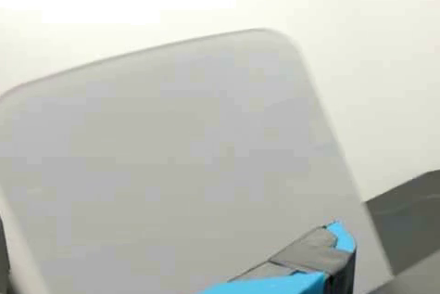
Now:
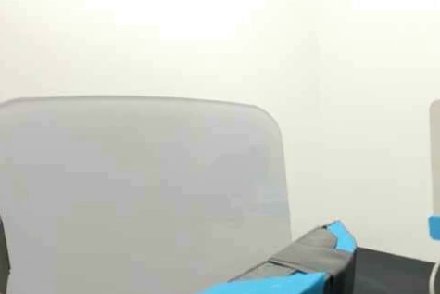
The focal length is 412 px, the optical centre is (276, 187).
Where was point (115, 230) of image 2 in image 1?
[149, 191]
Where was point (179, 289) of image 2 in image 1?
[233, 235]
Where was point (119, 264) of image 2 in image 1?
[163, 223]
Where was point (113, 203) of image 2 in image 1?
[139, 165]
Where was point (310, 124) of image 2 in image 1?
[364, 55]
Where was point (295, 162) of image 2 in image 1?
[359, 100]
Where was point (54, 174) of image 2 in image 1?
[72, 151]
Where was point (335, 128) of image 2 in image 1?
[393, 49]
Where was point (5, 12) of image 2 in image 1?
[47, 45]
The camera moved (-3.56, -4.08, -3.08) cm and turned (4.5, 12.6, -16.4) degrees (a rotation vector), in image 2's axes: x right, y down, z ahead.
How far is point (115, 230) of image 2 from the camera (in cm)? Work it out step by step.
Same point in image 1: (149, 191)
Lens distortion: small
With the camera's turn undone = (149, 191) rotated by (-4.5, -12.6, 16.4) degrees = (42, 172)
Shift in x = 42 - 115 = -73 px
Pixels from centre = 42 - 276 = -234 px
Depth = (focal length * move right - pixels from centre * move ahead) / shift = (412 * (-3.56) - (-234) * (-3.08)) / (-73) = (-1466.72 - 720.72) / (-73) = -2187.44 / (-73) = 30.0 cm
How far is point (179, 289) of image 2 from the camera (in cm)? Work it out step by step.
Same point in image 1: (233, 235)
Lens distortion: small
With the camera's turn undone = (233, 235) rotated by (-4.5, -12.6, 16.4) degrees = (120, 243)
Shift in x = 120 - 179 = -59 px
Pixels from centre = 120 - 276 = -156 px
Depth = (focal length * move right - pixels from centre * move ahead) / shift = (412 * (-3.56) - (-156) * (-3.08)) / (-59) = (-1466.72 - 480.48) / (-59) = -1947.2 / (-59) = 33.0 cm
